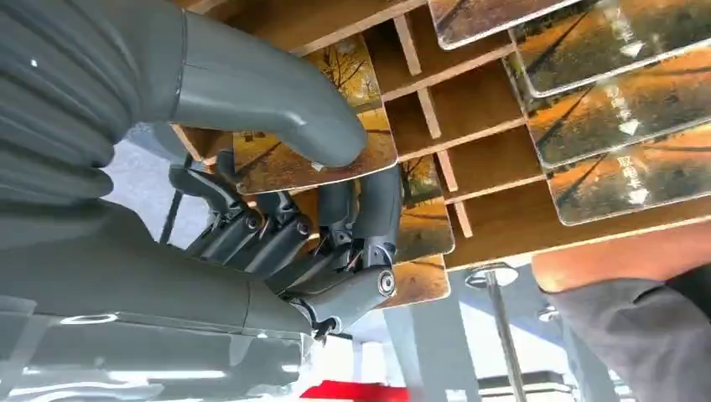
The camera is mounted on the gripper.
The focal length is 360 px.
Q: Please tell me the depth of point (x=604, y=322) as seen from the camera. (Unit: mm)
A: 385 mm.
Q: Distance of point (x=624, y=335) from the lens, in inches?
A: 15 in.
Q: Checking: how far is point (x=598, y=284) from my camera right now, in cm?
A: 39 cm.
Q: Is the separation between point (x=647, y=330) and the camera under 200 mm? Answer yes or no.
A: No.
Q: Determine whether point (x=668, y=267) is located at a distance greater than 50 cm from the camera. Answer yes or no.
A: No.
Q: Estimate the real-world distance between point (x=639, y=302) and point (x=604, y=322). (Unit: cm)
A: 4 cm.
